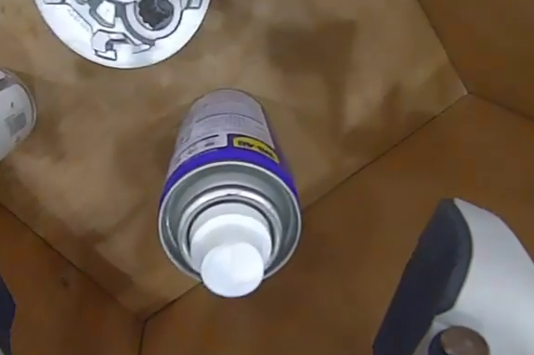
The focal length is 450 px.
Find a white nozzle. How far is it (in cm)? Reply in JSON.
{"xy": [231, 236], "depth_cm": 11.9}
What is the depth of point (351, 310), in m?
0.174
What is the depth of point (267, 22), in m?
0.201
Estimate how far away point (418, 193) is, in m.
0.193
